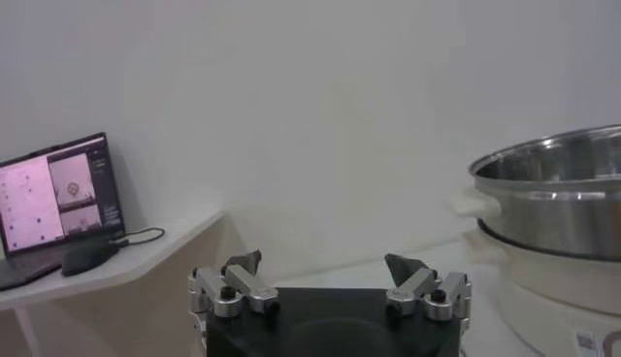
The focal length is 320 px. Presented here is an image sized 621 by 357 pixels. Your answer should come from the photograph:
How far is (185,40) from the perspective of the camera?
72.9 cm

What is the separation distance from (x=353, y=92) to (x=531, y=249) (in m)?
0.474

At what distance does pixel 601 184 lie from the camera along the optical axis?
0.268 m

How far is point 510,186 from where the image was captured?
1.104 ft

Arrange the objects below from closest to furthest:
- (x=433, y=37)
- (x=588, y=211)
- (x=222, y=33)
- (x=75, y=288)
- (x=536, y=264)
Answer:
(x=588, y=211) < (x=536, y=264) < (x=75, y=288) < (x=433, y=37) < (x=222, y=33)

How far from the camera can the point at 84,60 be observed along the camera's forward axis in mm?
768

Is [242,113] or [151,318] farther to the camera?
[151,318]

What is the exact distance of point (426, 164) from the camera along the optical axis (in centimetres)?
70.5

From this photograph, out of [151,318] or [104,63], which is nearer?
[104,63]

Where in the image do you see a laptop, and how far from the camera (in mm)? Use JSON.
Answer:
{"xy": [53, 208], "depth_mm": 792}

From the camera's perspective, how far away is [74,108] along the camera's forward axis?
792 millimetres

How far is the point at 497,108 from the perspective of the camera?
66.4 cm

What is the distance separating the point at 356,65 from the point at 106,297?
895 mm

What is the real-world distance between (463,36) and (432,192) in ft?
1.087

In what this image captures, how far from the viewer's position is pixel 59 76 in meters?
0.783

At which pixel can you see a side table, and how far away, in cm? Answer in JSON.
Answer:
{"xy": [137, 256], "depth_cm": 52.4}

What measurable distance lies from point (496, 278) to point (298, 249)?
42.2cm

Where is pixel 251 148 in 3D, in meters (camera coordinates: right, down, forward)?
(-0.142, -0.073, 0.751)

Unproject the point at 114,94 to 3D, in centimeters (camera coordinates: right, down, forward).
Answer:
(-48.1, -20.8, 77.3)
